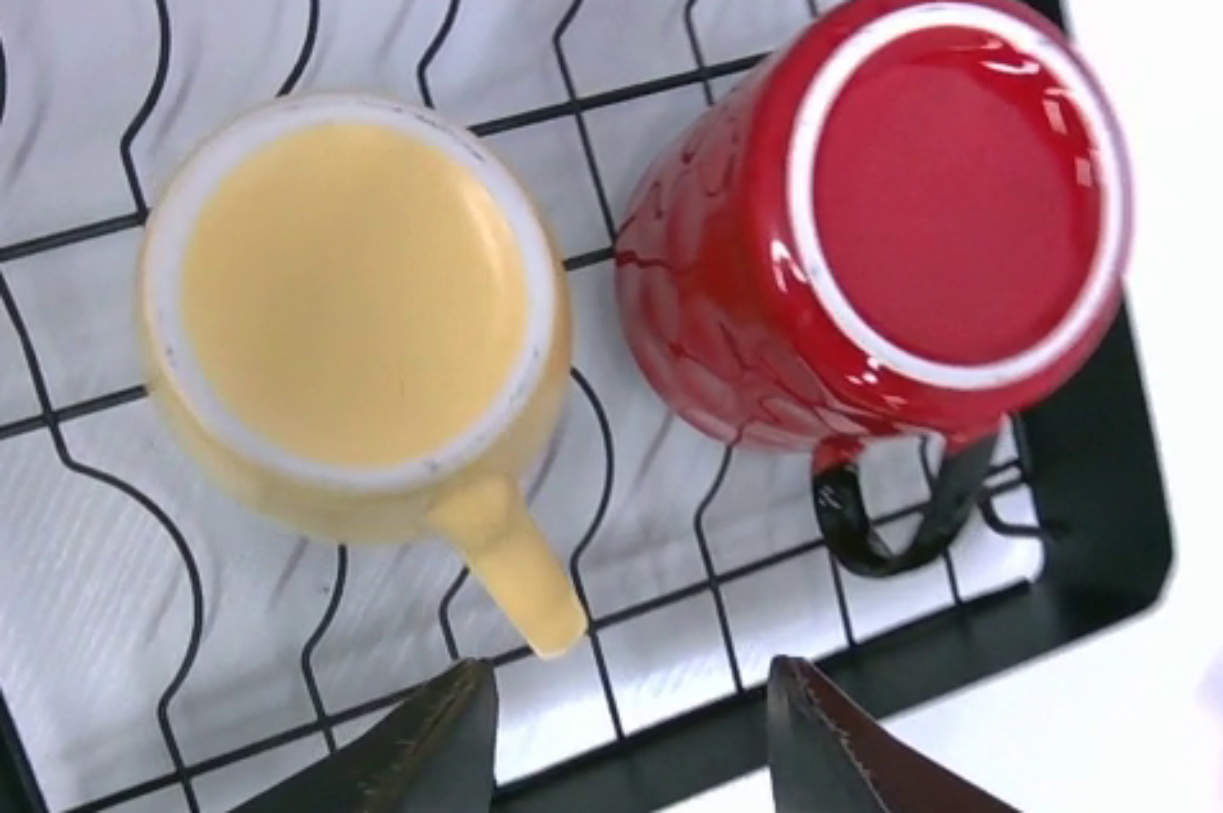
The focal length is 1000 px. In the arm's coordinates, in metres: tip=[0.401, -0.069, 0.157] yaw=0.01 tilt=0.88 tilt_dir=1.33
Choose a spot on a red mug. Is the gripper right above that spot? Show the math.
Red mug: pixel (878, 241)
Where the gripper would land: (547, 639)
Error right in the picture ≈ 0.054 m
Error up in the picture ≈ 0.074 m
Picture right, in the arm's axes = (cos(yaw), sin(yaw)) = (cos(0.01), sin(0.01)) = (1.000, 0.010)
Picture up, in the arm's axes = (-sin(yaw), cos(yaw)) = (-0.010, 1.000)
Move = error right × picture right + error up × picture up = 0.054 × (1.000, 0.010) + 0.074 × (-0.010, 1.000) = (0.053, 0.075) m
Goal = tip + move = (0.401, -0.069) + (0.053, 0.075) = (0.454, 0.006) m
Length of the move = √(0.053² + 0.075²) = 0.092 m
Lined up (within 0.02 m)? 0.092 ≥ 0.02, so no
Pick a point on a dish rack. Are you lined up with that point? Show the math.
Dish rack: pixel (88, 655)
Where the gripper would land: (547, 639)
Error right in the picture ≈ -0.102 m
Error up in the picture ≈ -0.007 m
Picture right, in the arm's axes = (cos(yaw), sin(yaw)) = (cos(0.01), sin(0.01)) = (1.000, 0.010)
Picture up, in the arm's axes = (-sin(yaw), cos(yaw)) = (-0.010, 1.000)
Move = error right × picture right + error up × picture up = -0.102 × (1.000, 0.010) + (-0.007) × (-0.010, 1.000) = (-0.102, -0.008) m
Goal = tip + move = (0.401, -0.069) + (-0.102, -0.008) = (0.299, -0.077) m
Length of the move = √((-0.102)² + (-0.008)²) = 0.102 m
Lined up (within 0.02 m)? 0.102 ≥ 0.02, so no
